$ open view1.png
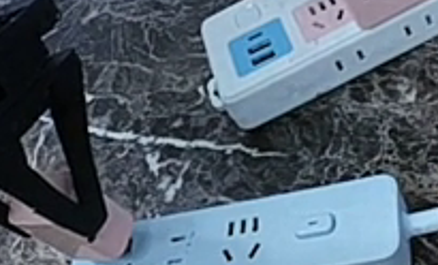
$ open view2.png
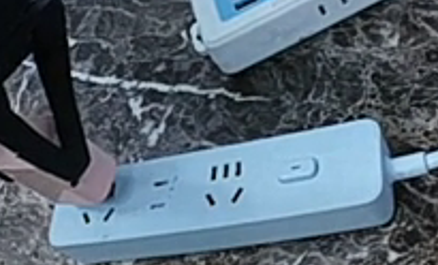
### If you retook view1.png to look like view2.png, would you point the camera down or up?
down

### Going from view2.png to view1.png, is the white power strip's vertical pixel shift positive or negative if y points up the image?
negative

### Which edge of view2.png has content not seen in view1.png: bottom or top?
bottom

